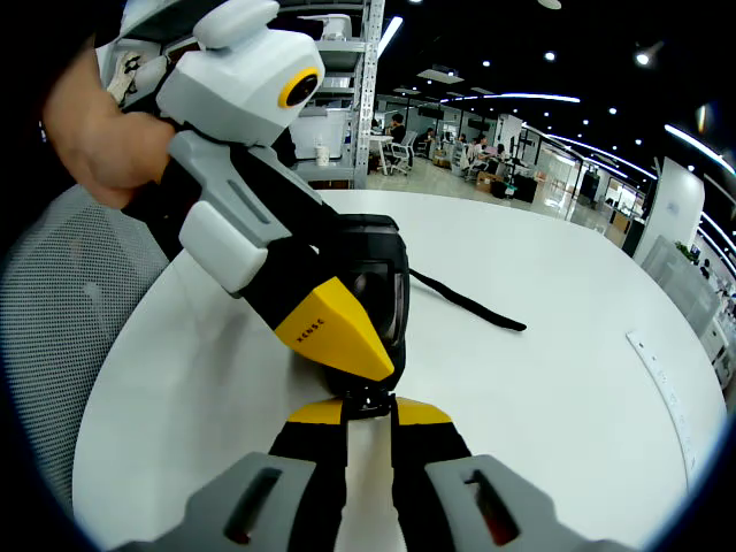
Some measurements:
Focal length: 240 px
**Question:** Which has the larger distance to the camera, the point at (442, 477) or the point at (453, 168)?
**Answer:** The point at (453, 168)

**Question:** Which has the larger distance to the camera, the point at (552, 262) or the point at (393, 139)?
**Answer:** The point at (393, 139)

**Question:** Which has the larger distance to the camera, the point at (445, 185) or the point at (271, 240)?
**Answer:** The point at (445, 185)

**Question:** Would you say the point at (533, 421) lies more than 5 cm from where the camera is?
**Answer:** Yes

